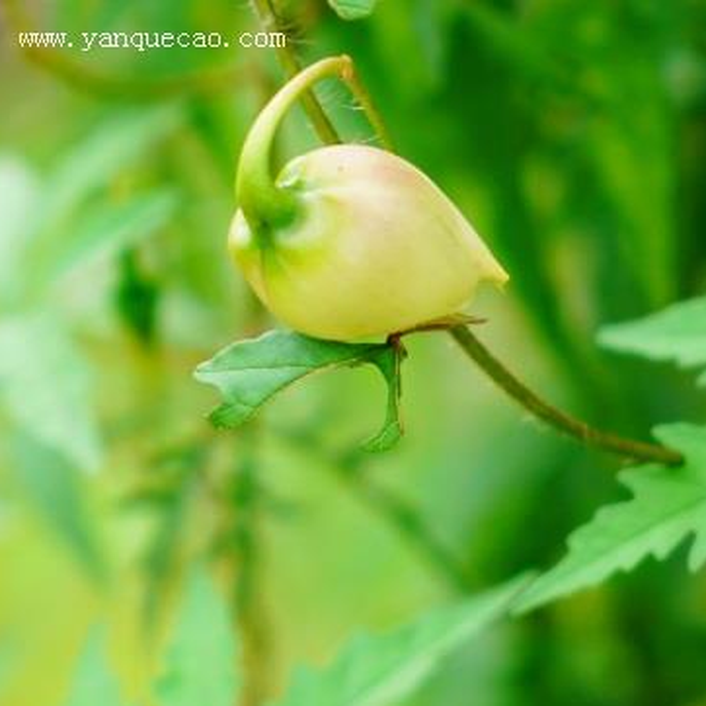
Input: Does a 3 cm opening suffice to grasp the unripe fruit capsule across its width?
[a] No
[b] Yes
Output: [b]
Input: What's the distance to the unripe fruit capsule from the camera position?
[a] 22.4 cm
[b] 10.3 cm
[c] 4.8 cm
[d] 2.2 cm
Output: [a]
